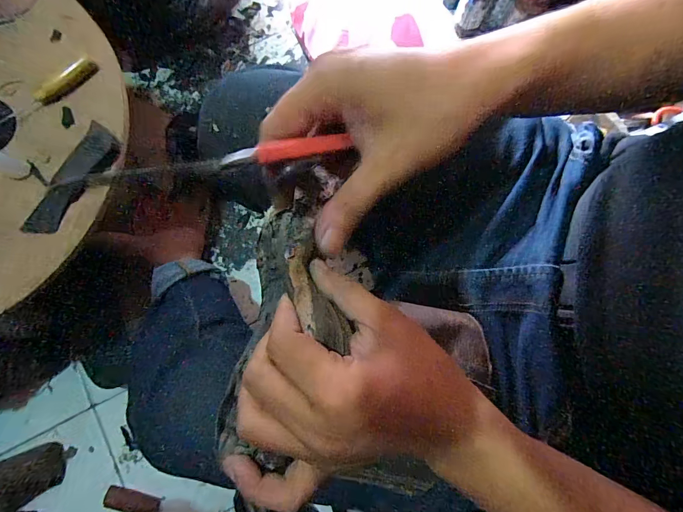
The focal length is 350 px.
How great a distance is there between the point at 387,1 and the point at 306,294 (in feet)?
3.644

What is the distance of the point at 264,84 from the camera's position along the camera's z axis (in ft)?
2.720

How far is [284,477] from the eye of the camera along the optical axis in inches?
7.62

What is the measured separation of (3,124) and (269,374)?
51.0 centimetres

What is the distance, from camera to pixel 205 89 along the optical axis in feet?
2.656

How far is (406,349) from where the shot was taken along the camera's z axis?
0.642 feet

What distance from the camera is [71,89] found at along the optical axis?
1.468 ft

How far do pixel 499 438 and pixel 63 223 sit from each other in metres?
0.516

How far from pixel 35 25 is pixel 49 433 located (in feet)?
2.343

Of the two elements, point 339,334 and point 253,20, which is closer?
point 339,334

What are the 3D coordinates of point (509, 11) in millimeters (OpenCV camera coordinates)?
(381, -553, 795)

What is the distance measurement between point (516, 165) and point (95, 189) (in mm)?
494

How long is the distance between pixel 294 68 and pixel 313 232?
735mm

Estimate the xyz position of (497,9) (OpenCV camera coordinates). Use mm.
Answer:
(351, -551, 788)

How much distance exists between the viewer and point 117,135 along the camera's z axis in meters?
0.450

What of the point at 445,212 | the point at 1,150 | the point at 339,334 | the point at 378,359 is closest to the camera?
the point at 378,359

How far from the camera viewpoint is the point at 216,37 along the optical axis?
31.21 inches

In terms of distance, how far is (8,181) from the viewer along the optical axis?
1.413ft

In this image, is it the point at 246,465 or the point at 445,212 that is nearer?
the point at 246,465

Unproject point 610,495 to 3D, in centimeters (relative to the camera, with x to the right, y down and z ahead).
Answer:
(18.5, 16.4, 24.1)

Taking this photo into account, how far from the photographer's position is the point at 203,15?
0.765 m

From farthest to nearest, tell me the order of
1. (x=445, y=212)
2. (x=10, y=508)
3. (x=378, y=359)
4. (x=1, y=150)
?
(x=10, y=508) → (x=1, y=150) → (x=445, y=212) → (x=378, y=359)

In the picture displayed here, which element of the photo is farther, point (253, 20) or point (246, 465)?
point (253, 20)
